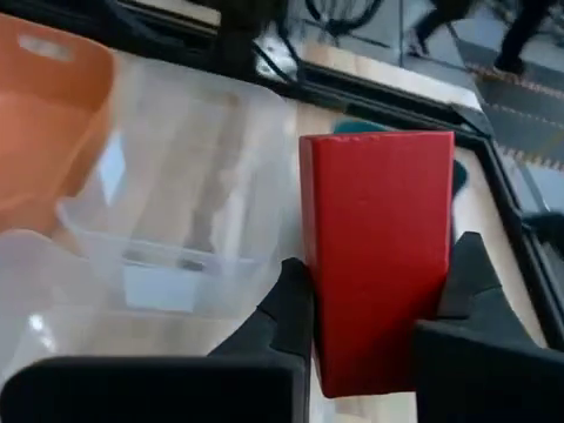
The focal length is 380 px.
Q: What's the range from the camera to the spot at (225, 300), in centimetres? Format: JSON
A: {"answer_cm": 28.6}
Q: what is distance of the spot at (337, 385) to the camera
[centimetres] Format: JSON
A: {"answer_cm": 9.0}
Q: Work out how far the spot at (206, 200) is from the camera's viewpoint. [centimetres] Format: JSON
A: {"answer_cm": 36.8}
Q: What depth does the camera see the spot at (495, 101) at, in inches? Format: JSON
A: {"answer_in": 104.4}
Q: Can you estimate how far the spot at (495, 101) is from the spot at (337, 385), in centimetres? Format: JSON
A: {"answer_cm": 305.8}
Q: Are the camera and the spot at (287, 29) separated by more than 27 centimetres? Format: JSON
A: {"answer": true}
